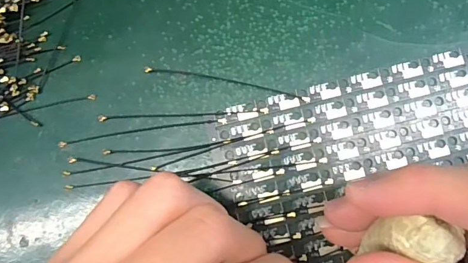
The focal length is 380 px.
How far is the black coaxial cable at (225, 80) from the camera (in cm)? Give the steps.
Endpoints: (144, 68), (306, 97)
Real size ~ 7.8 cm
Apparent size = sqrt((306 - 144)**2 + (97 - 68)**2) = 165 px
Depth = focal length * real size / apparent size = 380 * 7.8 / 165 = 18.0 cm
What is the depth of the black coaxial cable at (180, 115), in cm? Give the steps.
Endpoints: (96, 119), (264, 111)
Real size ~ 7.8 cm
Apparent size = sqrt((264 - 96)**2 + (119 - 111)**2) = 168 px
Depth = focal length * real size / apparent size = 380 * 7.8 / 168 = 17.6 cm
